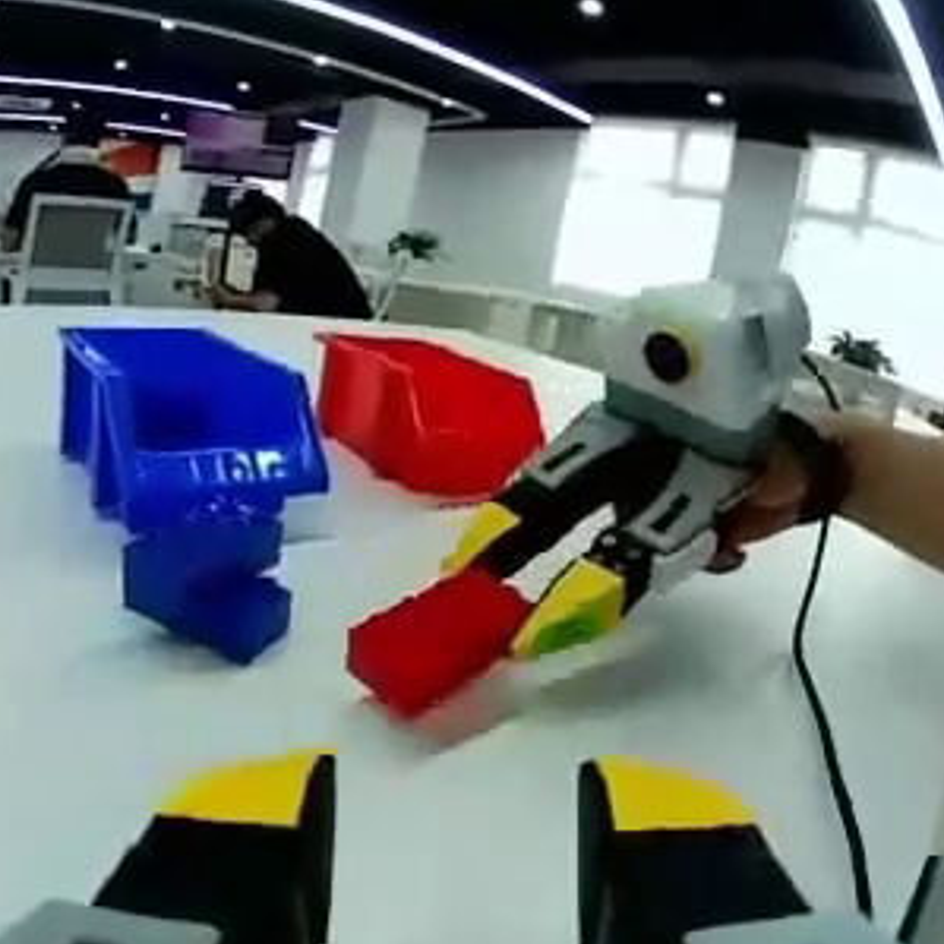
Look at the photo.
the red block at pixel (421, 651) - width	35 millimeters
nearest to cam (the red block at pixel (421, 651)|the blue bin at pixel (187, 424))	The red block
